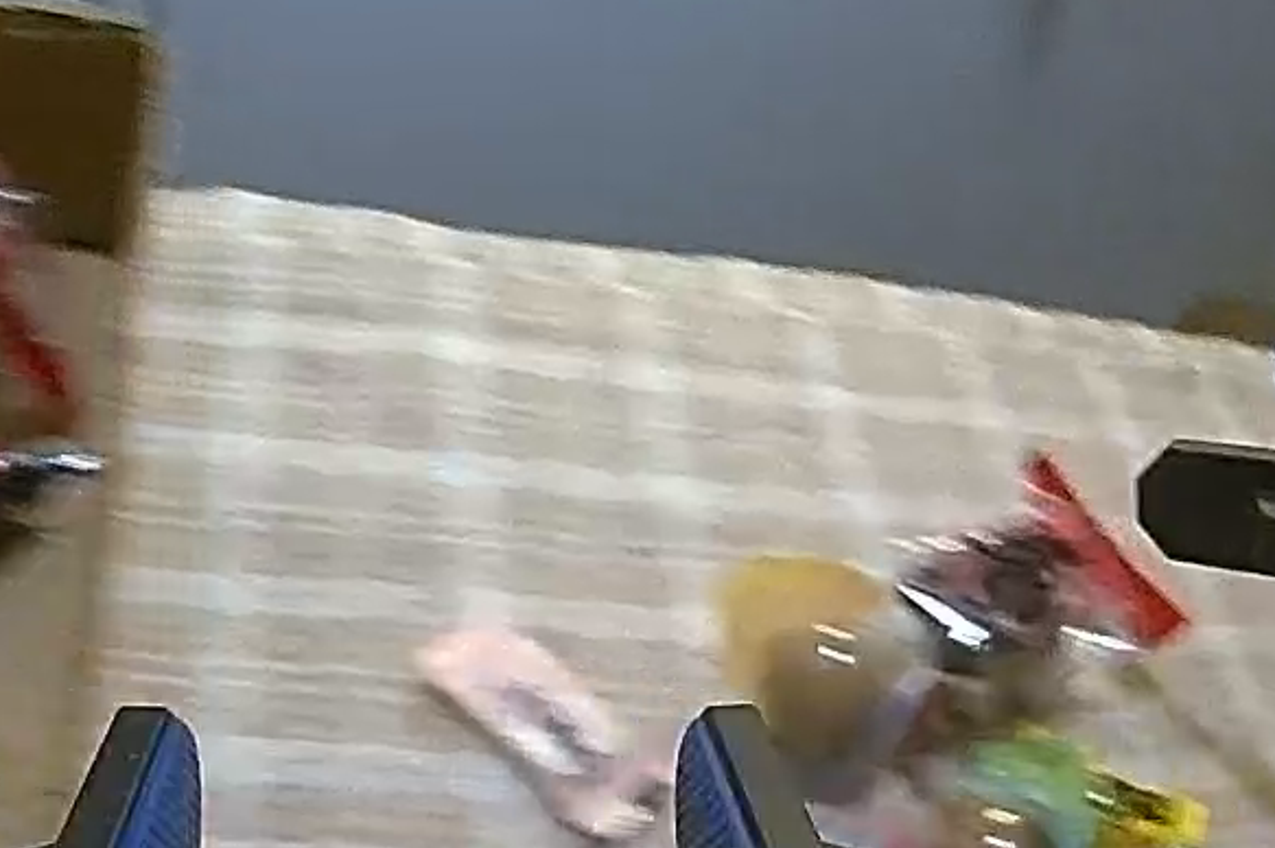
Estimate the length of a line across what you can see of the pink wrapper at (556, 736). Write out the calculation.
Actual span: about 5.3 cm
Opposite edges: (450, 630), (647, 826)
Span in pixels = sqrt((647 - 450)^2 + (826 - 630)^2) = 278 px
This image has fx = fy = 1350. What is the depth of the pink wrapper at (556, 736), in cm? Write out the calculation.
Depth = focal length * actual span / span in pixels = 1350 * 5.3 / 278 = 25.7 cm
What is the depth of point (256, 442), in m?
0.287
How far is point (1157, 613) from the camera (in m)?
0.273
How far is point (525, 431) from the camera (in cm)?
30.6
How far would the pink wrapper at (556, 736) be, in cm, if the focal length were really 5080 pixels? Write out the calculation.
Depth = focal length * actual span / span in pixels = 5080 * 5.3 / 278 = 96.8 cm
